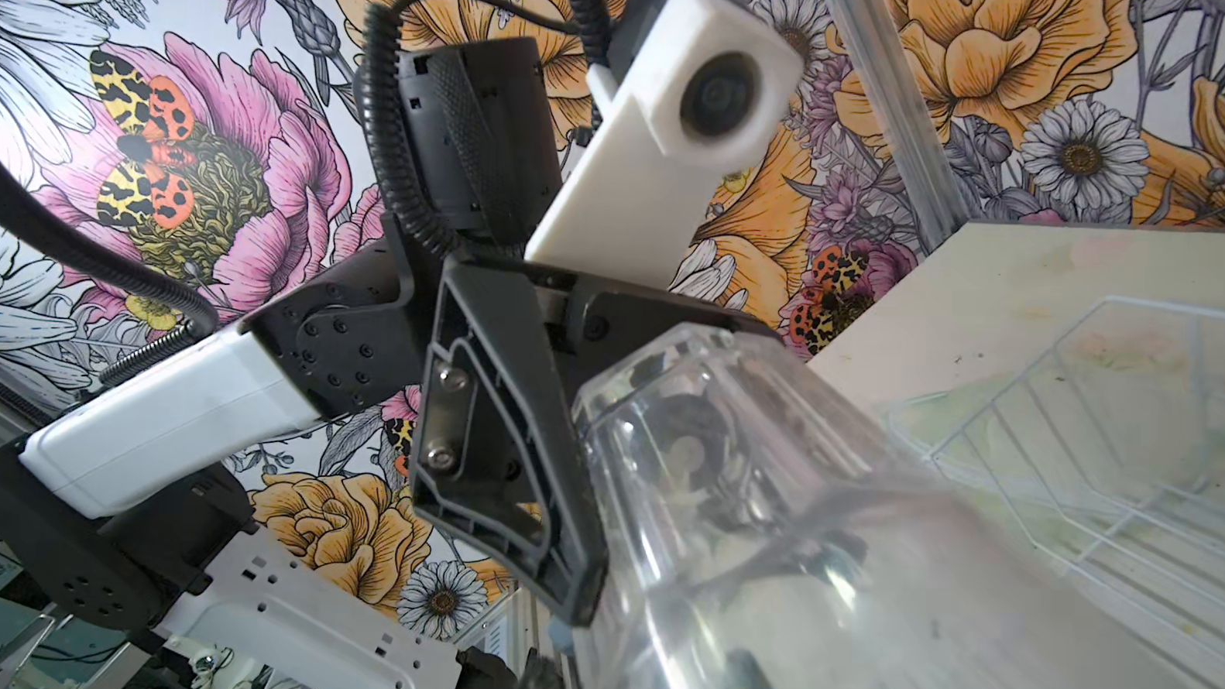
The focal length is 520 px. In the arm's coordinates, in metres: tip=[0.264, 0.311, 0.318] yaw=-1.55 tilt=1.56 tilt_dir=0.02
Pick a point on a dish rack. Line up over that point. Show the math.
Dish rack: at (1182, 454)
Spot straight below the gripper: (632, 684)
Error right in the image ≈ 0.238 m
Error up in the image ≈ 0.225 m
Image right, in the arm's axes = (cos(yaw), sin(yaw)) = (cos(-1.55), sin(-1.55)) = (0.021, -1.000)
Image up, in the arm's axes = (-sin(yaw), cos(yaw)) = (1.000, 0.021)
Move = error right * image right + error up * image up = 0.238 * (0.021, -1.000) + 0.225 * (1.000, 0.021) = (0.230, -0.233) m
New position = tip + move = (0.264, 0.311) + (0.230, -0.233) = (0.494, 0.078) m
Distance to move = sqrt(0.230^2 + (-0.233)^2) = 0.327 m
Lined up before moving (within 0.02 m)? 0.327 >= 0.02, so no
